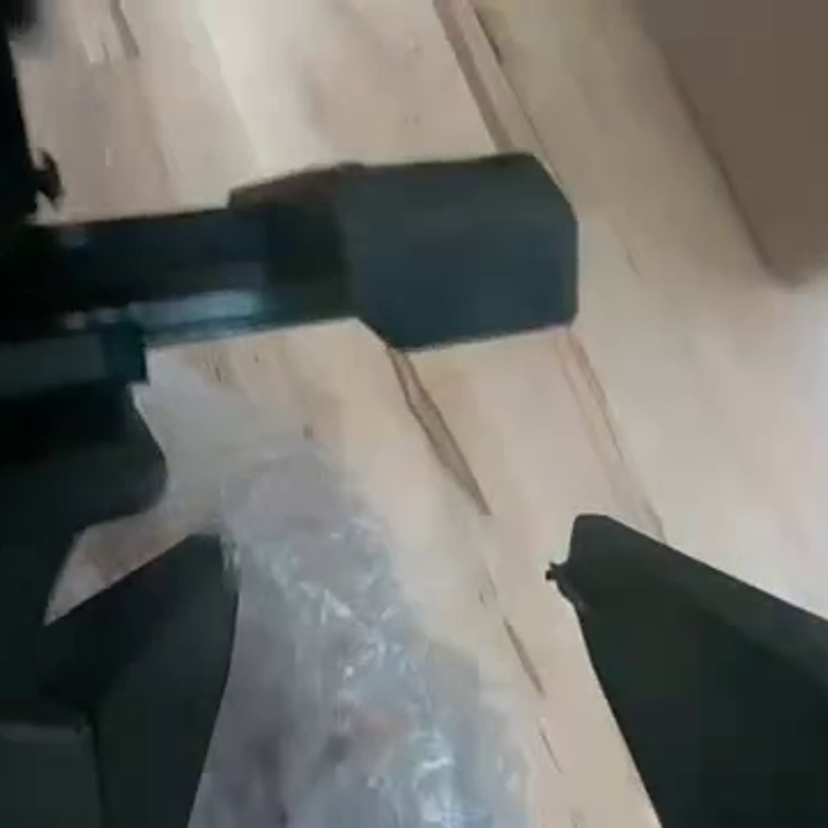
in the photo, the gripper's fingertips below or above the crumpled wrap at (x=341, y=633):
Above.
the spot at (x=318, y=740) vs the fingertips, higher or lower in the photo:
Lower.
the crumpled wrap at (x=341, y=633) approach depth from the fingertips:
3.7 inches.
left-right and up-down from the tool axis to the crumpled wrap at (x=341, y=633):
Left 0.3 inches; down 3.4 inches.
